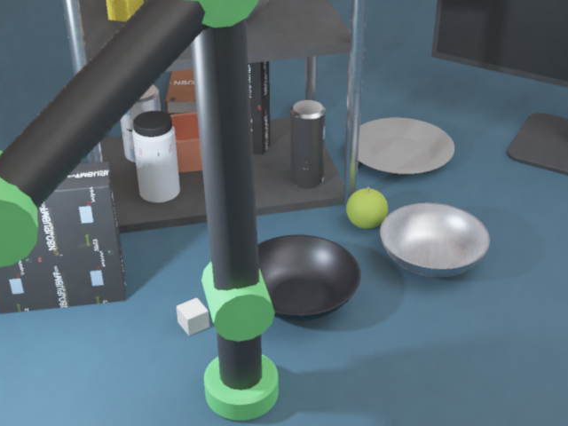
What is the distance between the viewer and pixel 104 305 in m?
1.207

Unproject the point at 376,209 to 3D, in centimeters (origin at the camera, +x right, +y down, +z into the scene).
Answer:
(13.7, -0.5, 131.1)

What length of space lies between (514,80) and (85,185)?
37.87 inches

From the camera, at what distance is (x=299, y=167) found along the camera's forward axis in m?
1.381

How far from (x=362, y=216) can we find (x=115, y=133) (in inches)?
20.22

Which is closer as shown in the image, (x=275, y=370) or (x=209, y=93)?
(x=209, y=93)

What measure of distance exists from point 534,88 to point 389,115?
0.305 meters

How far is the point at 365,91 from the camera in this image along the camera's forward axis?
5.562 ft

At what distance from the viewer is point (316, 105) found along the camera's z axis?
4.432ft

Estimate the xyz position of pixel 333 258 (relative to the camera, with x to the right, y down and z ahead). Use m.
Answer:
(0.069, 0.064, 1.245)

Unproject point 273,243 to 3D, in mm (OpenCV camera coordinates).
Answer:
(-15, 43, 1254)

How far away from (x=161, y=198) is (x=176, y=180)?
3.6 cm

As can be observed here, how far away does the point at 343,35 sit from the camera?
1.253m

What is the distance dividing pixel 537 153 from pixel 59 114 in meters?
0.992

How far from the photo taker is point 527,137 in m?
1.540

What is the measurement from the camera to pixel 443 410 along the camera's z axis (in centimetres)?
105.7

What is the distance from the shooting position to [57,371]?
110.8 cm

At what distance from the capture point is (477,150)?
5.000ft

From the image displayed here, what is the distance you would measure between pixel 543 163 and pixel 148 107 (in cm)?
65.3
